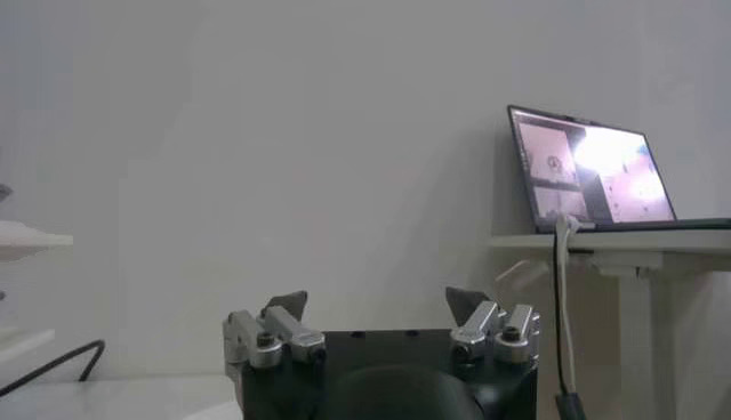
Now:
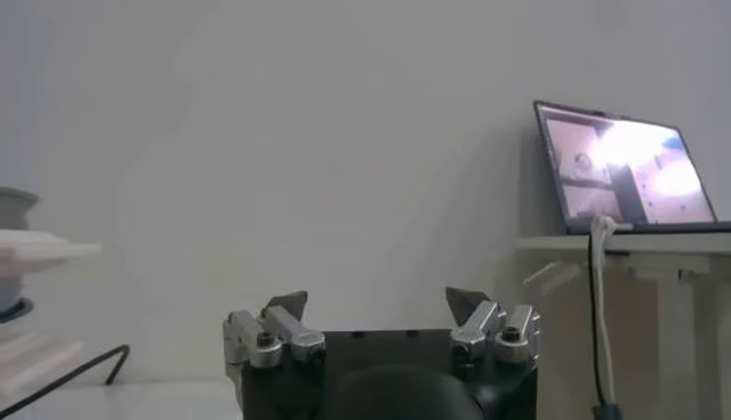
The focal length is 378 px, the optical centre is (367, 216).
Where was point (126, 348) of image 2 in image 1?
[101, 343]
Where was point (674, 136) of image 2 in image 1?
[640, 141]
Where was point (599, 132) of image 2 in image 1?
[569, 137]
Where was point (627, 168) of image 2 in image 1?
[595, 171]
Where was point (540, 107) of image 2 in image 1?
[514, 111]
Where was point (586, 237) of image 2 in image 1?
[552, 236]
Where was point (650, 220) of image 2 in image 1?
[615, 221]
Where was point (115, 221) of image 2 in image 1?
[91, 218]
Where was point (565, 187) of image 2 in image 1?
[536, 189]
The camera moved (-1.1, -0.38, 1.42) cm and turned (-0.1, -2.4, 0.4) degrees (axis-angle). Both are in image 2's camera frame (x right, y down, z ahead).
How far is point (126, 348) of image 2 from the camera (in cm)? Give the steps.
In image 1: (101, 343)
Lens distortion: small
Without the rotation = (101, 343) rotated by (0.1, 2.4, -0.4) degrees = (125, 341)
Parallax in y = 341 - 348 = -7 px, too small to triangulate
Depth ~ 47.6 cm
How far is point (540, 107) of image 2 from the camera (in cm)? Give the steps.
In image 1: (514, 111)
Lens distortion: small
Without the rotation = (514, 111) rotated by (0.1, 2.4, -0.4) degrees = (532, 107)
Parallax in x = 532 - 540 = -8 px, too small to triangulate
Depth ~ 67.6 cm
